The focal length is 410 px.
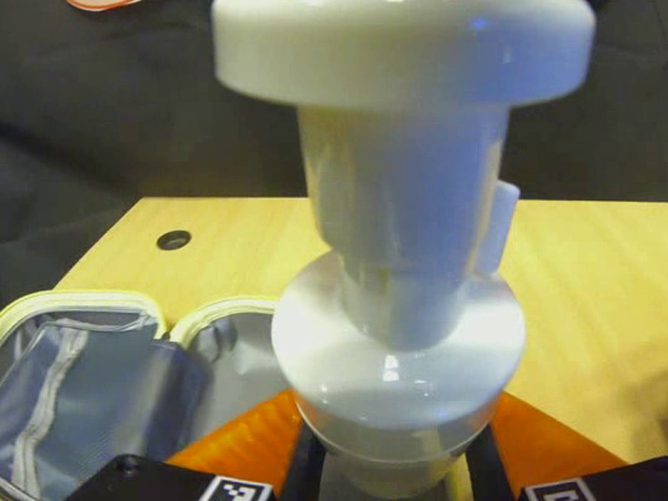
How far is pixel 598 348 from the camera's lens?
0.340m

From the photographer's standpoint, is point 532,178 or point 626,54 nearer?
point 626,54

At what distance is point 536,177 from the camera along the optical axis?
58.0cm

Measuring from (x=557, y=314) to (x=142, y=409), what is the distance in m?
0.429

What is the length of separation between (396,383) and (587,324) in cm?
40.6

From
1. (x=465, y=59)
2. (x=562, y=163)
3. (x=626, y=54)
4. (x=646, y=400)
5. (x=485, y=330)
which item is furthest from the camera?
(x=562, y=163)

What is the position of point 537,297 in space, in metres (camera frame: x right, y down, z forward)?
(0.241, 0.068, 0.430)

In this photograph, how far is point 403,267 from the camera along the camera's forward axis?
62 millimetres

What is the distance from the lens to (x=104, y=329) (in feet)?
1.250

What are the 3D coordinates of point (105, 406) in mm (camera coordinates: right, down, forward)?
(-211, 162, 292)

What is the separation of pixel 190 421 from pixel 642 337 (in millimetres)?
474

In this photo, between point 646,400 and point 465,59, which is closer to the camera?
point 465,59

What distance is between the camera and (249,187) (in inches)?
27.16

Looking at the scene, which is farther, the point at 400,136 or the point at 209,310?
the point at 209,310

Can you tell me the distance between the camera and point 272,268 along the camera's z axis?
0.537 metres

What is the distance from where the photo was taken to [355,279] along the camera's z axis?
71 millimetres

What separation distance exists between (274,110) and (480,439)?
57.8 centimetres

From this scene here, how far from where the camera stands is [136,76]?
0.529 meters

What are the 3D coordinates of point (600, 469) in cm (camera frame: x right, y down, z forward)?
(6.2, 6.5, 6.9)

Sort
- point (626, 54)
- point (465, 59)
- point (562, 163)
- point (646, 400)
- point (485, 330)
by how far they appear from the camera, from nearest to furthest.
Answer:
1. point (465, 59)
2. point (485, 330)
3. point (646, 400)
4. point (626, 54)
5. point (562, 163)

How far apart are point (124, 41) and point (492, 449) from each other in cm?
69.1

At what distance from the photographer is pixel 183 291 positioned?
500 mm

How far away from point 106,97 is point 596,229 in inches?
33.78
